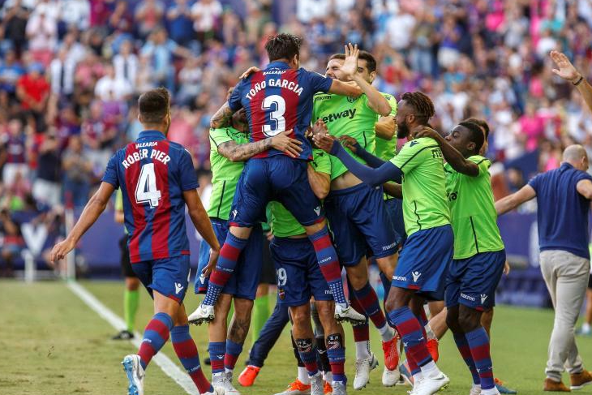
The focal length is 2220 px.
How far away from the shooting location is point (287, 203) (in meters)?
18.5

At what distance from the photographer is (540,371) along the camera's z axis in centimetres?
2404

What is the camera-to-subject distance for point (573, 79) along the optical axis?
19.2 m

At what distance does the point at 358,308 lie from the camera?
20792mm

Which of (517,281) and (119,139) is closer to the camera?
(517,281)

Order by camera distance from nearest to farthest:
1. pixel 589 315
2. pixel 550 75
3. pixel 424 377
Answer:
1. pixel 424 377
2. pixel 589 315
3. pixel 550 75

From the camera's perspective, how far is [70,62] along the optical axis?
5746 centimetres

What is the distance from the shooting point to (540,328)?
33.6 metres

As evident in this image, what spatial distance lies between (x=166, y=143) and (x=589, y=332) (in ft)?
53.4

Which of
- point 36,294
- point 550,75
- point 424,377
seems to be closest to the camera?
point 424,377

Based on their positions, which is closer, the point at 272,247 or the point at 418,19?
the point at 272,247

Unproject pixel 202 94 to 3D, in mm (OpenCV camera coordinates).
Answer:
(-2408, -2648, 57108)

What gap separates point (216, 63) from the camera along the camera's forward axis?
57798 mm

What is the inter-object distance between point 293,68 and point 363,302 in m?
2.50

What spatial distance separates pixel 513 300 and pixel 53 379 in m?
23.9

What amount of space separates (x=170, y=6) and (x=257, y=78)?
4470 cm

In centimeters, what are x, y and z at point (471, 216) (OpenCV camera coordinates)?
(148, 16, 1865)

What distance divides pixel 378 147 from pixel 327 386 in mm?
2731

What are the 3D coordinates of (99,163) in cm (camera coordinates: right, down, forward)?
(-484, -84, 5467)

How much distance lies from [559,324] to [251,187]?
13.6ft

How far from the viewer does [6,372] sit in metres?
21.4

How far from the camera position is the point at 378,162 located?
18734 millimetres

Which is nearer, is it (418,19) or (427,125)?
(427,125)
